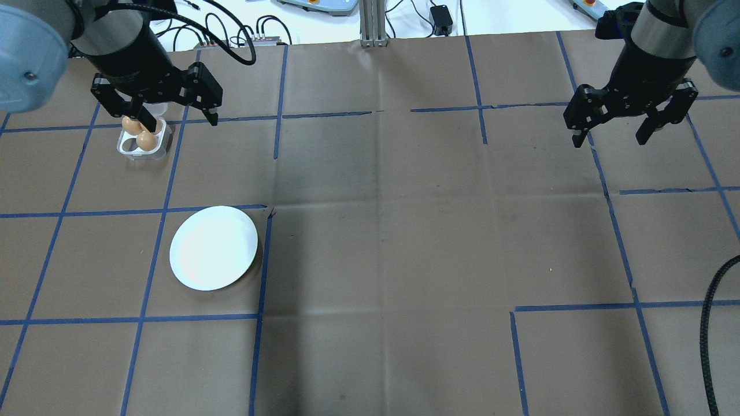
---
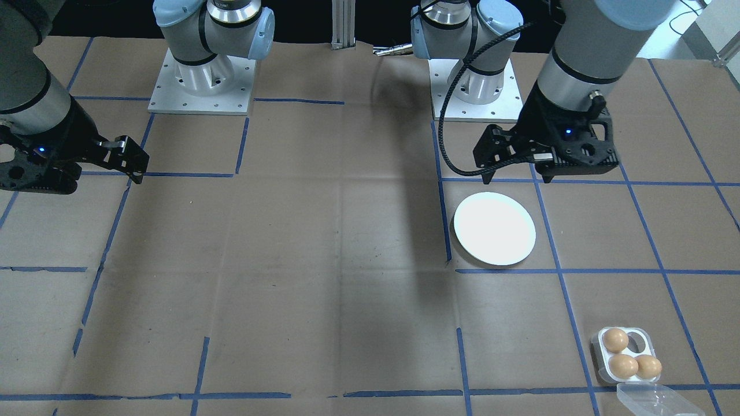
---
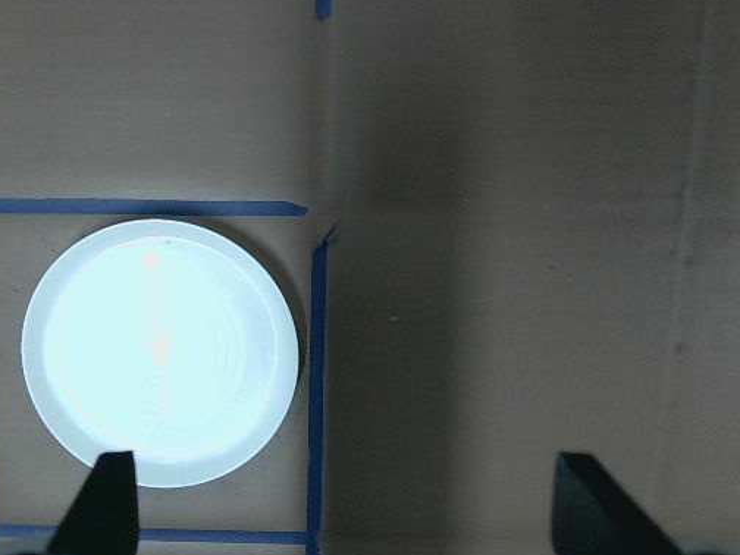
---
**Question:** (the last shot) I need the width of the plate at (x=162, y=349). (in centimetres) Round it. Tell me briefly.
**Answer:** Roughly 18 cm.

